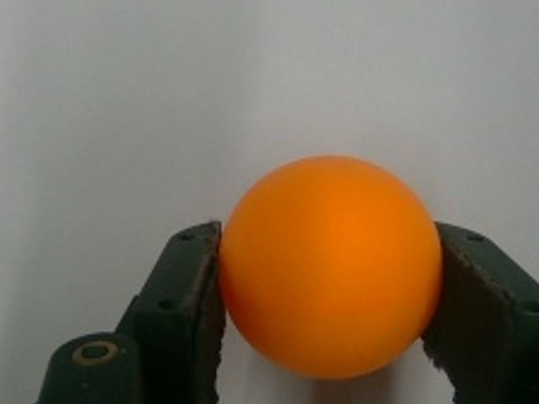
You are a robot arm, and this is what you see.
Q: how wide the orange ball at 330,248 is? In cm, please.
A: 3.5 centimeters
